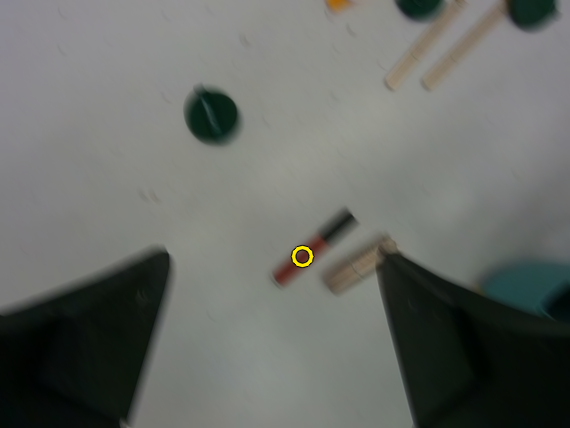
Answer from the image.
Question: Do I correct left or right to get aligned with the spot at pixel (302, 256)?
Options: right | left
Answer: right

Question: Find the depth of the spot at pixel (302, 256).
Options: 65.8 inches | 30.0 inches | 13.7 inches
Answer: 13.7 inches

